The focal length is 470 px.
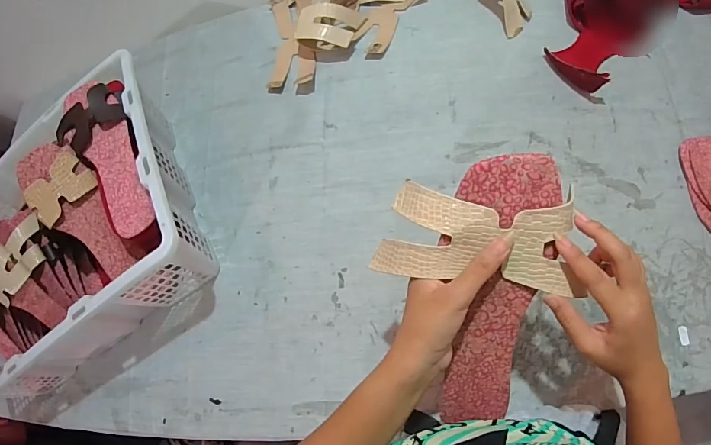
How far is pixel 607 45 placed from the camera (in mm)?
582

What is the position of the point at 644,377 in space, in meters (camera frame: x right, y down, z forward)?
(0.217, 0.118, 0.294)

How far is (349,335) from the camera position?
549 millimetres

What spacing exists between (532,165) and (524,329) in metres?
0.27

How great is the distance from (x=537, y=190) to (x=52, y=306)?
62.9 cm

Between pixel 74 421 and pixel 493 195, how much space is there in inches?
28.05

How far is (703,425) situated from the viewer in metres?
0.97

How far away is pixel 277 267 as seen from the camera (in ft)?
1.95

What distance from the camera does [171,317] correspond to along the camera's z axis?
0.60 metres

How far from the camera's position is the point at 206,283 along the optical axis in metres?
0.61

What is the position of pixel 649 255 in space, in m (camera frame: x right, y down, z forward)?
(0.352, 0.037, 0.486)

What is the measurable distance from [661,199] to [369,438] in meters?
0.46

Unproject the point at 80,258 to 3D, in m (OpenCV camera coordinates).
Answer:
(-0.422, 0.046, 0.627)

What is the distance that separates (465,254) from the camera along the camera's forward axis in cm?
32.2

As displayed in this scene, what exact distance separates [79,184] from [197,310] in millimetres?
230

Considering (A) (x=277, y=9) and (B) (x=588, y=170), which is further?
(A) (x=277, y=9)

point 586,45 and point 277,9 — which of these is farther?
point 277,9

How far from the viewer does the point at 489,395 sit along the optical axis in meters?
0.37

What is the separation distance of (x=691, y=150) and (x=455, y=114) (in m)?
0.32

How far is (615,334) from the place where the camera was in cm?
29.5
